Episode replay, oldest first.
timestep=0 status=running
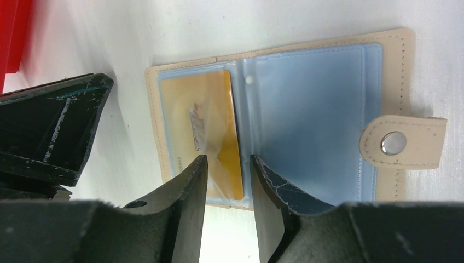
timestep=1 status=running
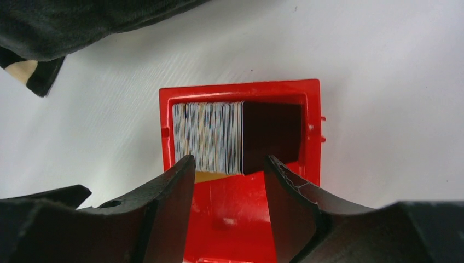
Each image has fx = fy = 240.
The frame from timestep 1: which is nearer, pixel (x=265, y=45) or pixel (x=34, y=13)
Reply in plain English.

I'd say pixel (x=34, y=13).

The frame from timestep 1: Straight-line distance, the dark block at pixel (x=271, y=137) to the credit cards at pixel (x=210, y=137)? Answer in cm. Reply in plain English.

4.5cm or so.

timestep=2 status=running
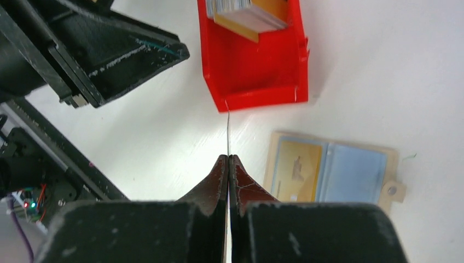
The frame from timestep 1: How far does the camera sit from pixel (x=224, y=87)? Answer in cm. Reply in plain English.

Roughly 17.1cm from the viewpoint.

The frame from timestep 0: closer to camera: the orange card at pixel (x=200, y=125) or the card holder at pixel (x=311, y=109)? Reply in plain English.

The closer one is the card holder.

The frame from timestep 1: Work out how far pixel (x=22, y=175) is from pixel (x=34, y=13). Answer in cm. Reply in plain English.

28.0cm or so.

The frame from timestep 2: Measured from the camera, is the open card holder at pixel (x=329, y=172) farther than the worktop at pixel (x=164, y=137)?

No.

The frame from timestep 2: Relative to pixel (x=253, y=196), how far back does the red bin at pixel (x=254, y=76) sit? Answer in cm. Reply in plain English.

The red bin at pixel (x=254, y=76) is farther by 26.3cm.

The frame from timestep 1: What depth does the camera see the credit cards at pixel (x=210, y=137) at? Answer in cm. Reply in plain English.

It's roughly 17.5cm from the lens.

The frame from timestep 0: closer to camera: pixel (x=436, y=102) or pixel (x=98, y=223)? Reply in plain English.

The nearer one is pixel (x=98, y=223).

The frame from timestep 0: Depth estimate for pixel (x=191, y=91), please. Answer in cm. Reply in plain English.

Maybe 16.0cm.

